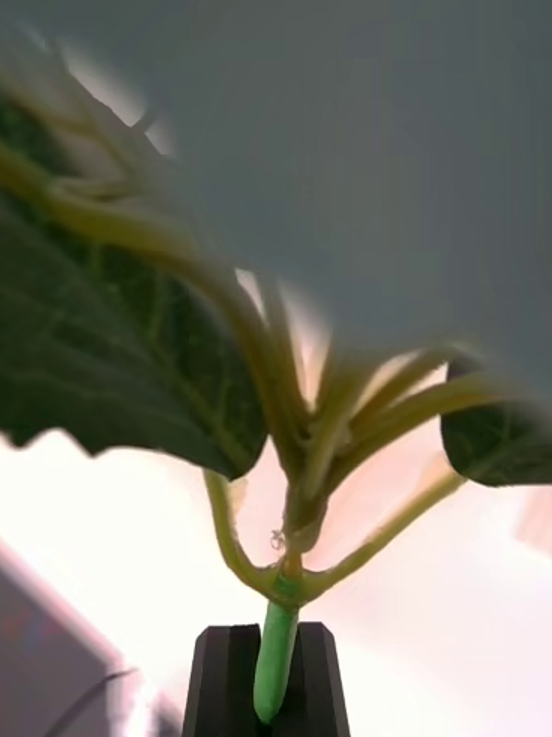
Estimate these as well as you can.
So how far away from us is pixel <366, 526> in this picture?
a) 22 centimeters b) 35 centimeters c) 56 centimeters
b
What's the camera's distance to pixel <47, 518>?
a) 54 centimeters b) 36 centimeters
a
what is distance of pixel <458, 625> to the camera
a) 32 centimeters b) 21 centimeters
a
